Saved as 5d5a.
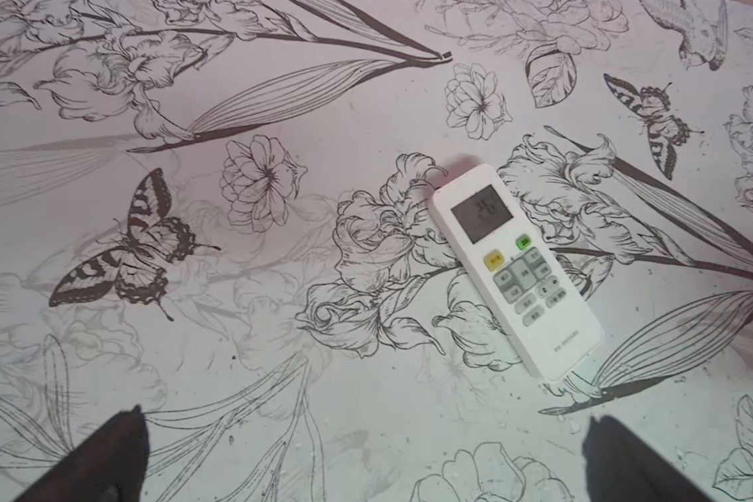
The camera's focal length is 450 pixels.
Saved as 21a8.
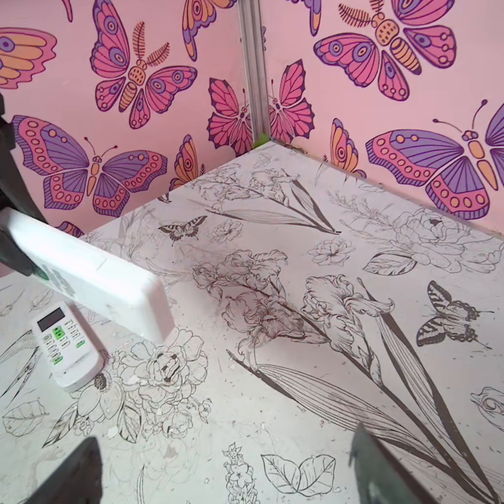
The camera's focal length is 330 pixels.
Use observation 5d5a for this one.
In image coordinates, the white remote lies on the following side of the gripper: right.
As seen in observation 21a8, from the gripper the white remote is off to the left.
